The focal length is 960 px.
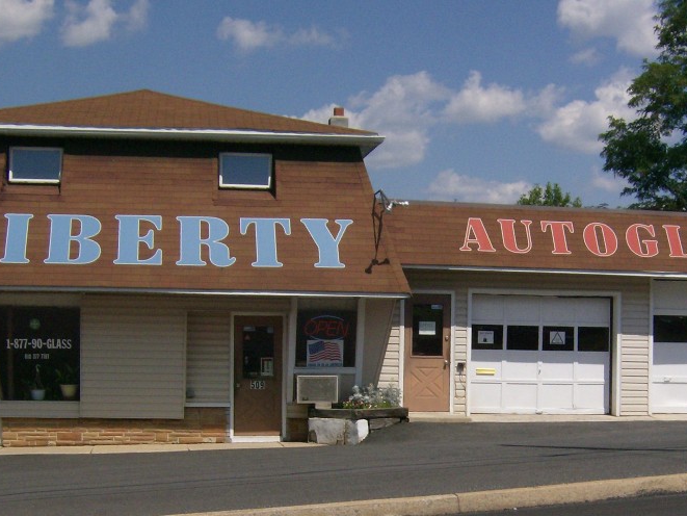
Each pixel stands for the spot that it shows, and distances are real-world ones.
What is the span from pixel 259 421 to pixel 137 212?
3.95 metres

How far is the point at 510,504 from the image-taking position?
32.0 ft

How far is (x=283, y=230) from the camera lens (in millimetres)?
15691

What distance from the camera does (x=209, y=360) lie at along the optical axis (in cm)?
1572

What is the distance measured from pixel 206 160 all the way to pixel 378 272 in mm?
3528

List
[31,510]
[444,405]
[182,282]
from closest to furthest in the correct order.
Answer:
[31,510]
[182,282]
[444,405]

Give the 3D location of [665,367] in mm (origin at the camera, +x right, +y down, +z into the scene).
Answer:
(6151, 2095, 18154)

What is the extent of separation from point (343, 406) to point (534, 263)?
4338mm

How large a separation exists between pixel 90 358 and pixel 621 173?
23702 millimetres

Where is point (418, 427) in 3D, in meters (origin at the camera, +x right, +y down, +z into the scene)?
(1.25, 2.81, 15.99)

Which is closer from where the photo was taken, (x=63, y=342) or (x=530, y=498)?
(x=530, y=498)

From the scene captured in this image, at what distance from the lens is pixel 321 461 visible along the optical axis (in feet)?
41.1

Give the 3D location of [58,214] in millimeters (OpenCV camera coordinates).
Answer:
(-4510, -684, 15493)

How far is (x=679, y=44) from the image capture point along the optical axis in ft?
110

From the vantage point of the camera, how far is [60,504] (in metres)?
10.1

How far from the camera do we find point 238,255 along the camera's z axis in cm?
1527

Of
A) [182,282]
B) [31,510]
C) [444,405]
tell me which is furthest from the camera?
[444,405]

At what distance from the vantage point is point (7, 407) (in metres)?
15.3

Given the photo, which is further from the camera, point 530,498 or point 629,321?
point 629,321

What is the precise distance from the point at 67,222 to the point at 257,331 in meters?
3.49

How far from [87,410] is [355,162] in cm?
597

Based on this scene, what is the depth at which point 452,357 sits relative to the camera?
684 inches

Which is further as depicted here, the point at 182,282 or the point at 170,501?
the point at 182,282
